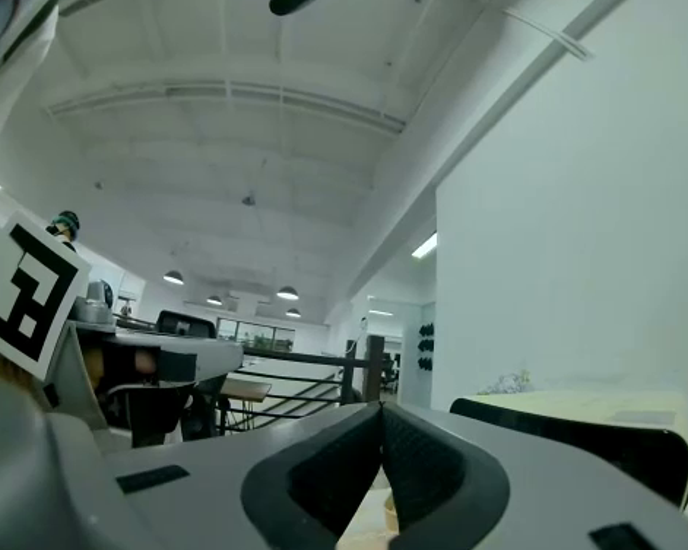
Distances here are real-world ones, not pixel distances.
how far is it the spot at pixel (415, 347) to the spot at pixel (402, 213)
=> 3.24 metres
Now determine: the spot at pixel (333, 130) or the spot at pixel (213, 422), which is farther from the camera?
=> the spot at pixel (333, 130)
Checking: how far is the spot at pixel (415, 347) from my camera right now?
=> 4.06 metres
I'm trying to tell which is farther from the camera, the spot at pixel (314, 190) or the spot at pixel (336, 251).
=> the spot at pixel (336, 251)
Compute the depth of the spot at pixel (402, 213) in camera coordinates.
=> 1.64 metres
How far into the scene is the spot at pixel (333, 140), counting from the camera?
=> 2.56 metres
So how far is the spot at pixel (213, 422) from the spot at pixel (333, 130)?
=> 2.90 metres
